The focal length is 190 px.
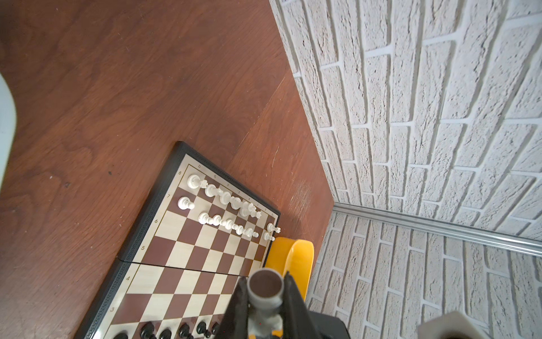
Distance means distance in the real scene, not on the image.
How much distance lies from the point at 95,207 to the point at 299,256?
48.3cm

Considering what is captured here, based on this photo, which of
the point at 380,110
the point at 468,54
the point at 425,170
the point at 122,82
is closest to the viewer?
the point at 122,82

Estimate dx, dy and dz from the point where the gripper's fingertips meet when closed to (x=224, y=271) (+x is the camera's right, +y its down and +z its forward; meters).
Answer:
(-0.073, 0.105, 0.242)

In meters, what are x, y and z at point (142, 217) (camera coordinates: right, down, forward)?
(-0.145, 0.045, 0.223)

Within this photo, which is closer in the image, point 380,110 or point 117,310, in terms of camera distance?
point 117,310

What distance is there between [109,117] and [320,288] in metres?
0.805

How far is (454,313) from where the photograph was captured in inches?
4.36

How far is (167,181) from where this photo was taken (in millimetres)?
242

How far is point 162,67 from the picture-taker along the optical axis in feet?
0.780

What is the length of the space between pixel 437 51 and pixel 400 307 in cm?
67.2

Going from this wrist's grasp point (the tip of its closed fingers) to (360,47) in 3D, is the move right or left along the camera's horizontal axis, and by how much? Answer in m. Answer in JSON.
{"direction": "right", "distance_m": 0.190}

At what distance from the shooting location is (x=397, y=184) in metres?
0.635

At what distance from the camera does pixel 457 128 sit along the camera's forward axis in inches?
16.49

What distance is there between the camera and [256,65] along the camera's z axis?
0.372 m

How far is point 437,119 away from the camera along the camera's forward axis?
1.396ft

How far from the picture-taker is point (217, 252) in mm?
320

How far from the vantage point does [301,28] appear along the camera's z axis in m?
0.401

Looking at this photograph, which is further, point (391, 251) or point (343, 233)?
point (343, 233)

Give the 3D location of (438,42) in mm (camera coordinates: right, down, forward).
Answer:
(298, -217, 329)

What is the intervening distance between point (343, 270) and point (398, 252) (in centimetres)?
20.6

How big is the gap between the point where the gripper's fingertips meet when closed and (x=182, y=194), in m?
0.201

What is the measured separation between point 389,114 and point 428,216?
45.6 centimetres

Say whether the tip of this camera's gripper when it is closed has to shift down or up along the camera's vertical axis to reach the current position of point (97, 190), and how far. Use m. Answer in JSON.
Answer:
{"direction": "up", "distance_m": 0.038}

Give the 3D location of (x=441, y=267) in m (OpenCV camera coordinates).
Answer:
(0.576, 0.279, 0.622)

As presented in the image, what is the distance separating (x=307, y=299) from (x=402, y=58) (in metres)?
0.761

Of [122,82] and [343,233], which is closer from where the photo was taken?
[122,82]

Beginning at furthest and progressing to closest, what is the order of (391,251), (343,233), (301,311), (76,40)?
(343,233) > (391,251) > (76,40) > (301,311)
